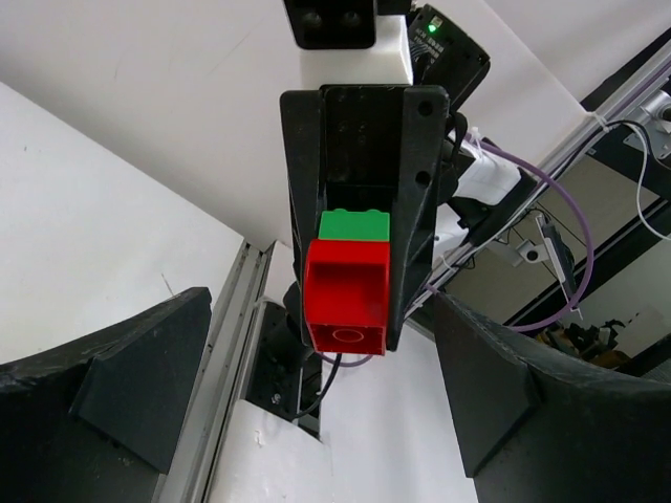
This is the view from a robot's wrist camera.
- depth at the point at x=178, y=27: 643 mm
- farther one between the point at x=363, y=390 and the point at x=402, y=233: The point at x=363, y=390
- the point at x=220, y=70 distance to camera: 675 mm
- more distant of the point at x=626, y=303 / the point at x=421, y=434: The point at x=626, y=303
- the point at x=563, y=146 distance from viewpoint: 713 mm
